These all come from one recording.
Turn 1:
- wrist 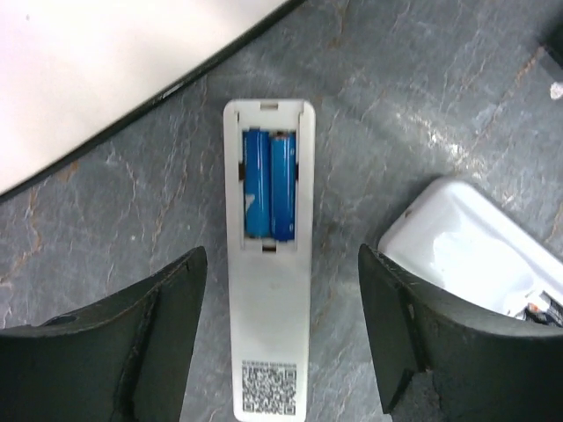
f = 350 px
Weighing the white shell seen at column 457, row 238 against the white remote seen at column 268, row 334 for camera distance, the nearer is the white shell.
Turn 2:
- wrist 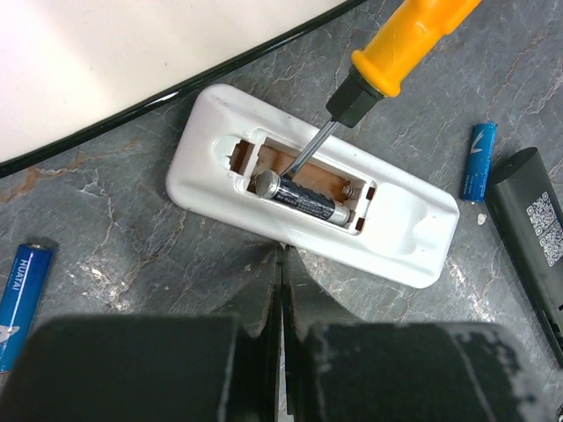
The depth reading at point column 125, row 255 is 132 millimeters.
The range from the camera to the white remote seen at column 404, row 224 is 150 millimeters.
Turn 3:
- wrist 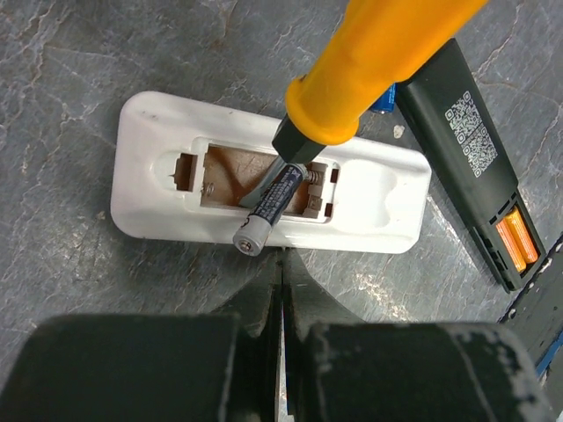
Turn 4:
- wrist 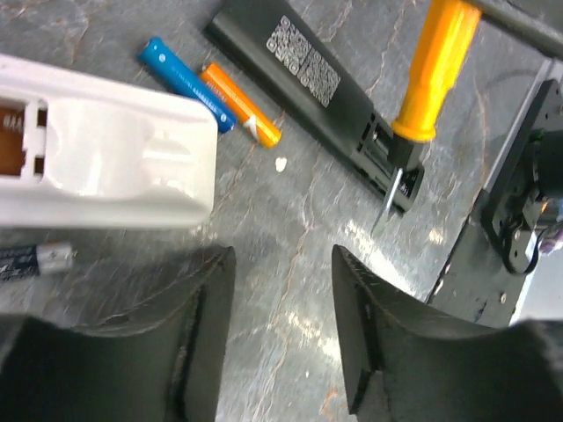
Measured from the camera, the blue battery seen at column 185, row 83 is 131 millimeters away.
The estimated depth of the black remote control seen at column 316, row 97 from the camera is 161 millimeters.
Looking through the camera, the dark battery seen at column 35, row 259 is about 106 millimeters away.
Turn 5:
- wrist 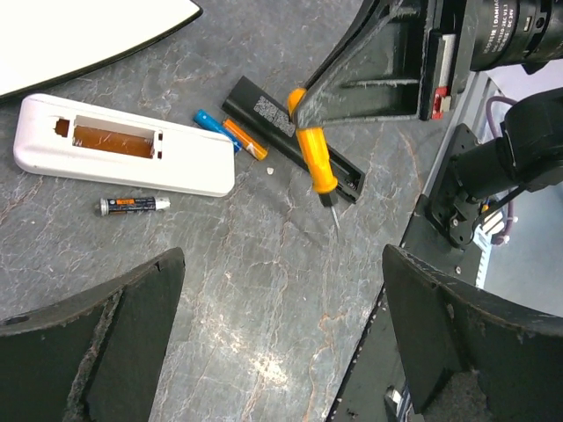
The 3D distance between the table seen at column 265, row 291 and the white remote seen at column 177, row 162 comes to 112 millimeters.
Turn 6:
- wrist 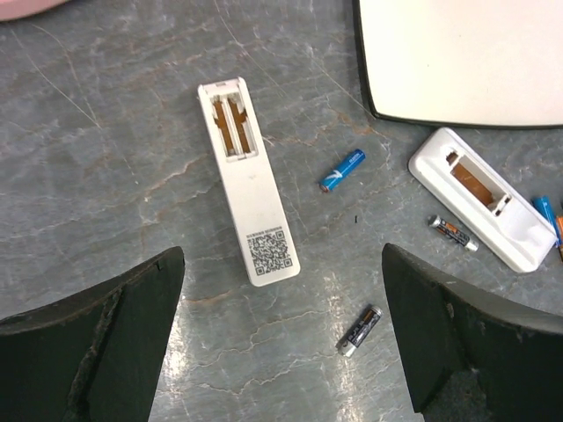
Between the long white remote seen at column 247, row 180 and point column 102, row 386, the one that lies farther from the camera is the long white remote seen at column 247, row 180.
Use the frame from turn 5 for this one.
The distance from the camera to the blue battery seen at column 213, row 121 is 268 millimeters.
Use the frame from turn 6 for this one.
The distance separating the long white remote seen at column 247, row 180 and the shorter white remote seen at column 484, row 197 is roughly 189 millimeters.
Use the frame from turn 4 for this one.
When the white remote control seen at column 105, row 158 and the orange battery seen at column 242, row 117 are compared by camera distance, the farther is the orange battery.
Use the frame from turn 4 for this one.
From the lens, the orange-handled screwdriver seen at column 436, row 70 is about 127 millimeters away.
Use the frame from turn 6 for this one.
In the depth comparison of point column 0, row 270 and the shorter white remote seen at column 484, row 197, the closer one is point column 0, row 270.
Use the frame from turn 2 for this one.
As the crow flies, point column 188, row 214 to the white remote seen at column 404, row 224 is 92 millimeters.
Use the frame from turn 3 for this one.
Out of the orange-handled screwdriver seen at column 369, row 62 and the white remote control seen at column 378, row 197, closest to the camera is the orange-handled screwdriver.
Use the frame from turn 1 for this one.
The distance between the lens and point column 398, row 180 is 153 millimeters.
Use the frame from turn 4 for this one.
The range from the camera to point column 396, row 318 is 75 millimeters.
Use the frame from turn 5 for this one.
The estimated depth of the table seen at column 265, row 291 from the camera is 257 millimeters.
